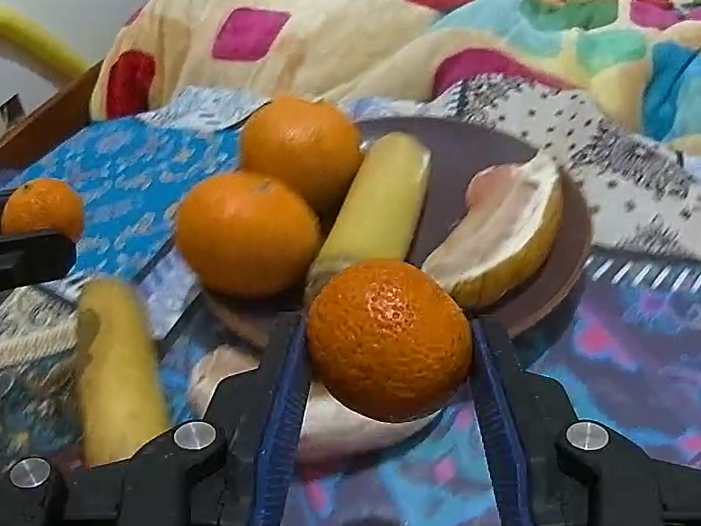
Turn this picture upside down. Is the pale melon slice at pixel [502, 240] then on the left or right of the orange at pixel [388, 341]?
left
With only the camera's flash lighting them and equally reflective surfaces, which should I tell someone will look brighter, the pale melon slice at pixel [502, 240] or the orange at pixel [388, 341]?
the orange
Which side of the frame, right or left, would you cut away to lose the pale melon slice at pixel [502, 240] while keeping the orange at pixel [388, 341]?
right
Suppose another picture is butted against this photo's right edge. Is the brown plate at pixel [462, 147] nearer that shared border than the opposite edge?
yes
